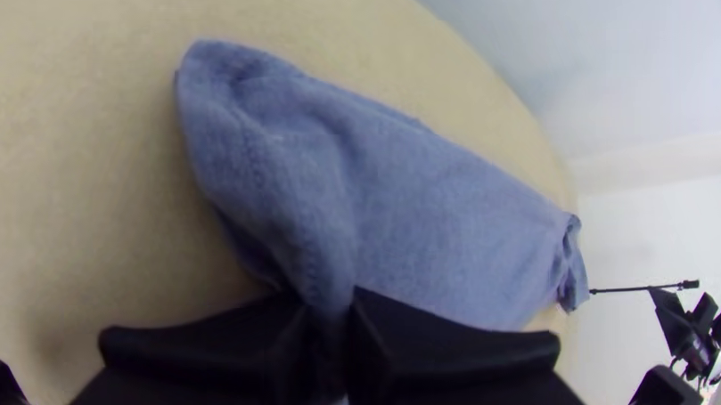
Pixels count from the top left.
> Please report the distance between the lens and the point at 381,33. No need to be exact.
Approx. 18cm.
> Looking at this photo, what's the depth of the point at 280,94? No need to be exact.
Approx. 11cm.
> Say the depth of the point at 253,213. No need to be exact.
Approx. 9cm.
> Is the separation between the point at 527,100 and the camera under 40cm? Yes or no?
No.
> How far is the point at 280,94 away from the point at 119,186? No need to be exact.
Approx. 7cm.
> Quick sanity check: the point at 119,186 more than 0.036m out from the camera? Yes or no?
Yes.
